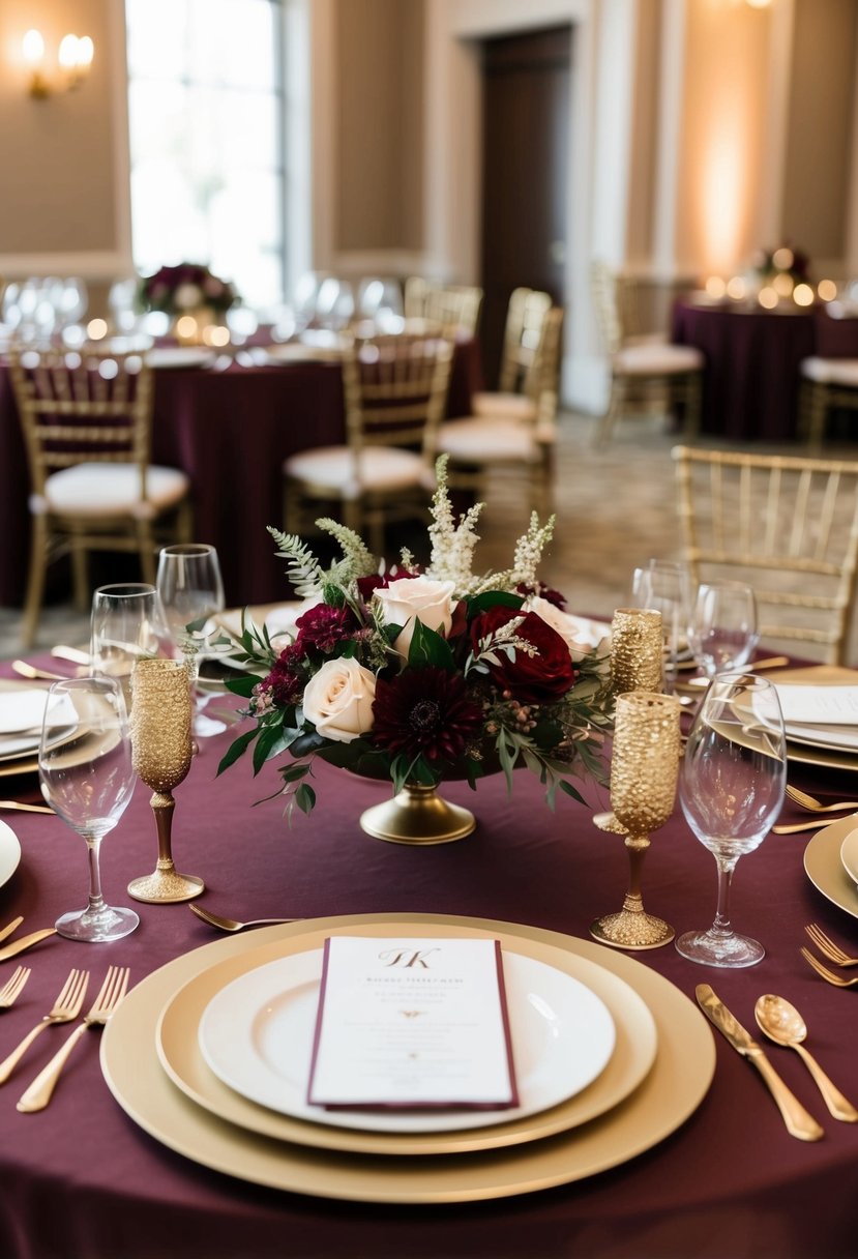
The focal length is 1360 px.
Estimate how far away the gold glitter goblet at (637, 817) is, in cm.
101.8
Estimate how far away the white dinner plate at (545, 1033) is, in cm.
86.1
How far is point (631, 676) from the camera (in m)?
1.24
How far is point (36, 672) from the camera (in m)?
1.64
